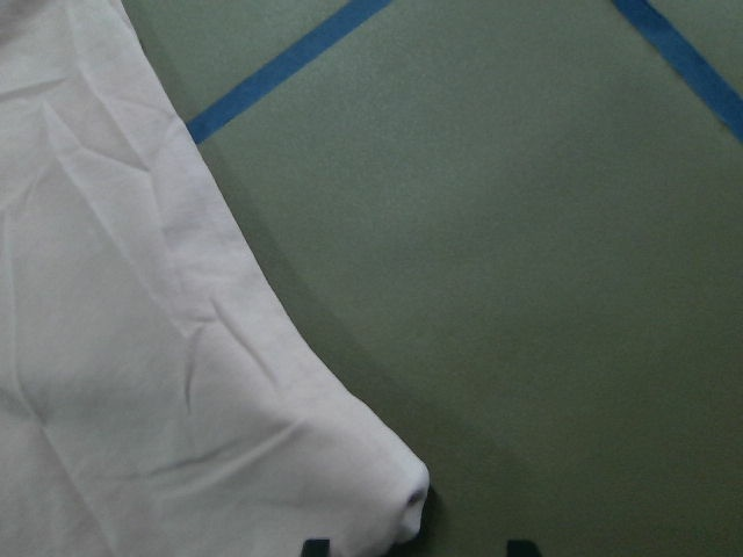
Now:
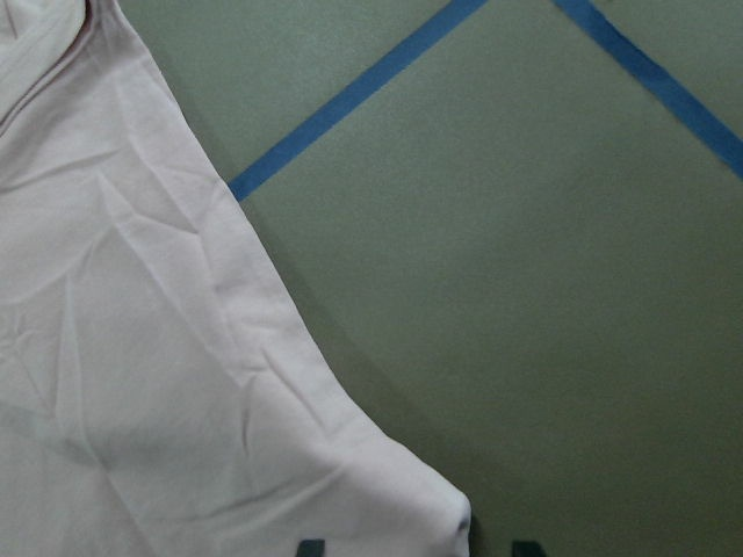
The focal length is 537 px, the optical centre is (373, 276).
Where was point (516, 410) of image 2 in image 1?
[484, 377]
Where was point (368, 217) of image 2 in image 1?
[338, 164]
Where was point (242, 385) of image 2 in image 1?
[187, 337]
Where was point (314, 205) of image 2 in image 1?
[280, 149]
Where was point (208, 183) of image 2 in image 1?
[163, 119]
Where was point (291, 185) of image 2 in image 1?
[257, 125]
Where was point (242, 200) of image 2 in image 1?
[202, 140]
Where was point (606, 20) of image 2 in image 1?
out of view
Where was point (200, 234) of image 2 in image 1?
[151, 173]
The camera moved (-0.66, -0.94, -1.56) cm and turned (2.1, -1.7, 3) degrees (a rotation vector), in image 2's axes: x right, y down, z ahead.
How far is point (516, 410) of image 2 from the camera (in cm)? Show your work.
Same point in image 1: (484, 377)
Lens distortion: small
With the camera's turn undone = (484, 377) rotated by (-2.1, 1.7, -3) degrees = (507, 392)
Parallax in y = 392 - 410 = -18 px
Pixels from centre = 392 - 276 = 116 px
Depth = (focal length * move down - pixels from centre * move ahead) / parallax = (537 * (-0.94) - 116 * (-1.56)) / (-18) = (-504.78 - (-180.96)) / (-18) = -323.82 / (-18) = 18.0 cm
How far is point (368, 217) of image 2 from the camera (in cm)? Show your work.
Same point in image 1: (338, 164)
Lens distortion: small
With the camera's turn undone = (338, 164) rotated by (-2.1, 1.7, -3) degrees = (349, 186)
Parallax in y = 186 - 217 = -31 px
Pixels from centre = 186 - 276 = -90 px
Depth = (focal length * move down - pixels from centre * move ahead) / parallax = (537 * (-0.94) - (-90) * (-1.56)) / (-31) = (-504.78 - 140.4) / (-31) = -645.18 / (-31) = 20.8 cm
